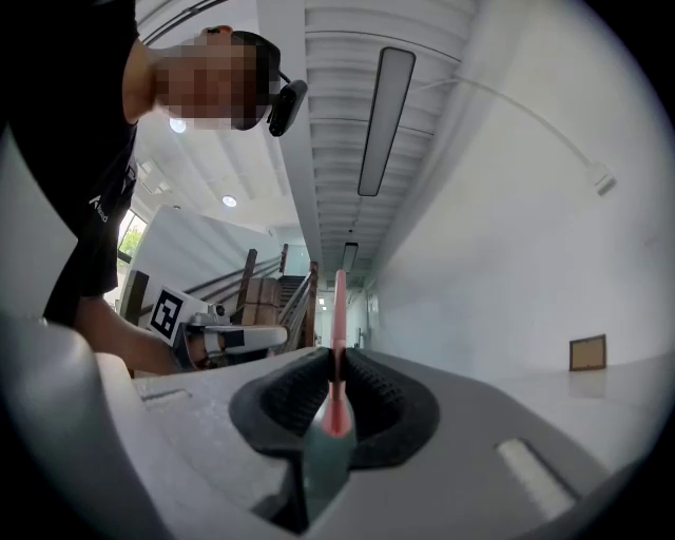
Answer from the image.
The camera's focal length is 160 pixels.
| the spot at (434,225) depth estimate | 1.37 m. |
| the spot at (430,265) depth estimate | 1.44 m. |
| the spot at (285,251) depth estimate | 6.13 m. |
| the spot at (407,180) depth estimate | 1.79 m. |
| the spot at (424,350) depth estimate | 1.42 m. |
| the spot at (381,338) depth estimate | 3.03 m. |
| the spot at (353,161) distance from viewpoint | 1.62 m. |
| 3D distance between the spot at (424,350) and the spot at (353,161) | 2.20 m. |
